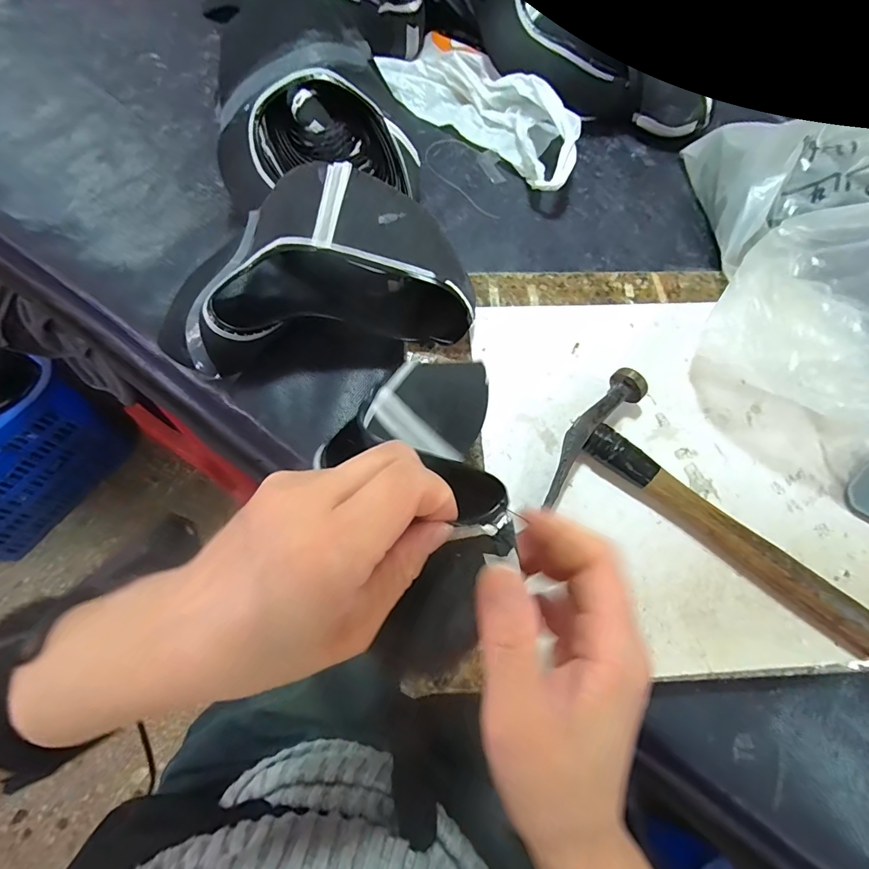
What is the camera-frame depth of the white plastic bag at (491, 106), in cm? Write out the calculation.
Opposite edges: (380, 59), (568, 178)
Actual size across the view ≈ 24.6 cm
Apparent size = √((568 - 380)² + (178 - 59)²) = 222 px
Focal length ≈ 440 px
Depth = focal length × actual size / apparent size = 440 × 24.6 / 222 = 48.8 cm
